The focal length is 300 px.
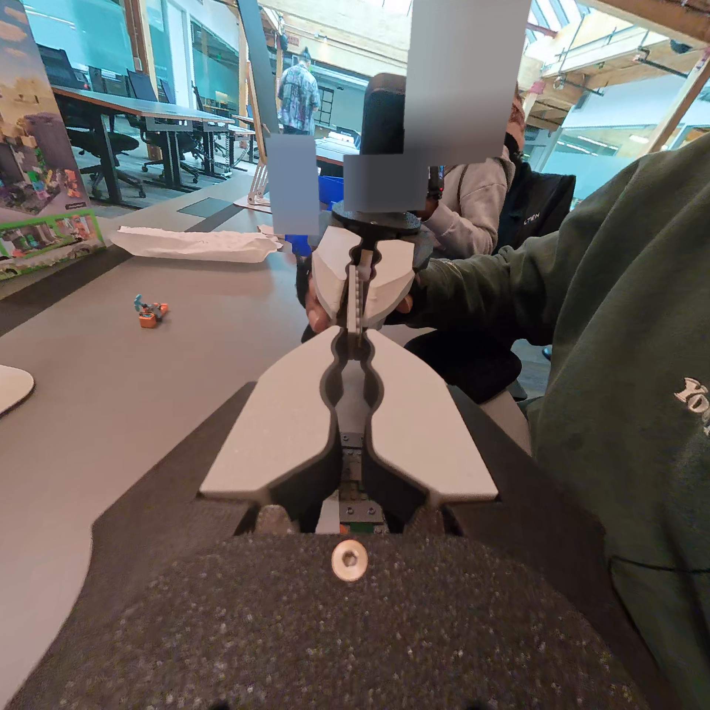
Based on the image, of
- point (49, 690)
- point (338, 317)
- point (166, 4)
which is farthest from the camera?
point (166, 4)

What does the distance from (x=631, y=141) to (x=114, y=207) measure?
7123mm

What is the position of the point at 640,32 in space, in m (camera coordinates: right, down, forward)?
(3.915, -4.422, 4.083)

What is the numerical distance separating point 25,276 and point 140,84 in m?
4.713

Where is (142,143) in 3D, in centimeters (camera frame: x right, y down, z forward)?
(-312.2, -310.6, 437.8)

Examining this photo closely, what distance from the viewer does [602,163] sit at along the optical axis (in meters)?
4.861

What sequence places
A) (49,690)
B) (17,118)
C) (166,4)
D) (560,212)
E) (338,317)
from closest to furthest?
1. (49,690)
2. (338,317)
3. (17,118)
4. (560,212)
5. (166,4)

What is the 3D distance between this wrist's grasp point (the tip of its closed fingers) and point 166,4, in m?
7.506

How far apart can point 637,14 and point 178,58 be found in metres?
6.317

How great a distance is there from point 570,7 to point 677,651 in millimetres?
7520

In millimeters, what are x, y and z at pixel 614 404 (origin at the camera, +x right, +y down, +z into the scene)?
(206, 39, 237)

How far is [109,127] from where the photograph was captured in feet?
9.282

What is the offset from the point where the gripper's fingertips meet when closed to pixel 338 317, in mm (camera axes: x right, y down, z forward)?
(-7, -12, 19)

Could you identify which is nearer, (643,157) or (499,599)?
(499,599)

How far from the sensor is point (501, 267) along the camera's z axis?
0.397 metres

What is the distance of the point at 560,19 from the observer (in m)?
4.648

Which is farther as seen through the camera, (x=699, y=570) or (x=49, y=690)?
(x=699, y=570)

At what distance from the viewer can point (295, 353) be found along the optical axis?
10.9 centimetres

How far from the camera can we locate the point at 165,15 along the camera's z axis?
4.524 meters

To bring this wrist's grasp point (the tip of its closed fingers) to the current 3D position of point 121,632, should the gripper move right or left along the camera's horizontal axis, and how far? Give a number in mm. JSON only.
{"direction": "left", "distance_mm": 31}

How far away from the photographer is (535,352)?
81.96 inches

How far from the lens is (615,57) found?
14.412 feet

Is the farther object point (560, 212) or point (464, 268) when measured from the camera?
point (560, 212)

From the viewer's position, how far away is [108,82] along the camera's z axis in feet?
12.843

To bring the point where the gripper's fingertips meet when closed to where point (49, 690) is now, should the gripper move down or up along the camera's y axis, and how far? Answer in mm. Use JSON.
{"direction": "down", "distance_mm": 53}

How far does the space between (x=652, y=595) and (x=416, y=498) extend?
248 mm

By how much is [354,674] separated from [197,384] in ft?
0.981
